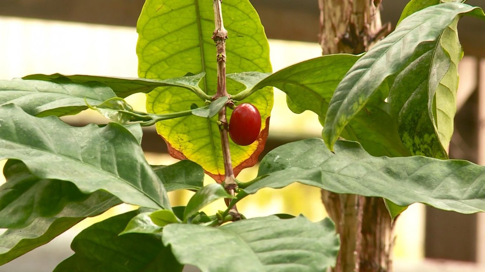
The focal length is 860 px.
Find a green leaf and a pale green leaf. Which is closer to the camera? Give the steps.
Green leaf: at (128, 82), depth ≈ 34.0 cm
Pale green leaf: at (204, 199), depth ≈ 28.0 cm
Compare the depths: 28.0 < 34.0
Closer to the camera: pale green leaf
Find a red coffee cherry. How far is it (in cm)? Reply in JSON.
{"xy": [245, 124], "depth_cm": 32.6}
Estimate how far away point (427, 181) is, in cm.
30.0
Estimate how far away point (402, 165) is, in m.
0.306
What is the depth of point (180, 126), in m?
0.418
